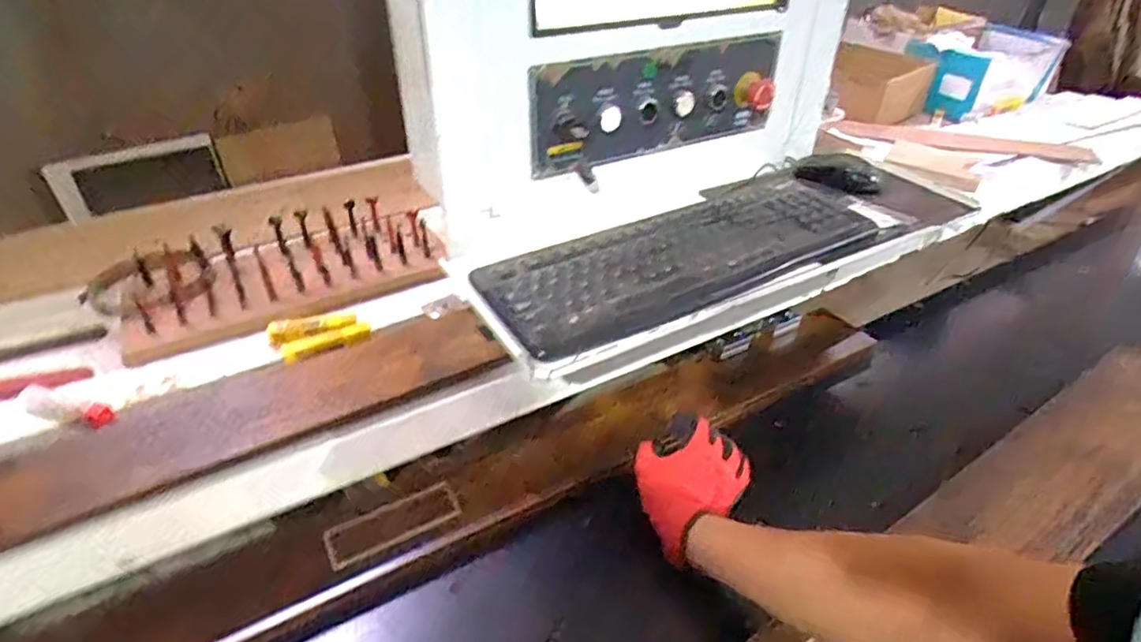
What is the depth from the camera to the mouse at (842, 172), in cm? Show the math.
Opposite edges: (797, 161), (881, 186)
Physical size parallel to the image plane ≈ 11.4 cm
Size in pixels = √((881 - 797)² + (186 - 161)²) = 88 px
Focal length ≈ 630 px
Distance = focal length × physical size / size in pixels = 630 × 11.4 / 88 = 81.6 cm
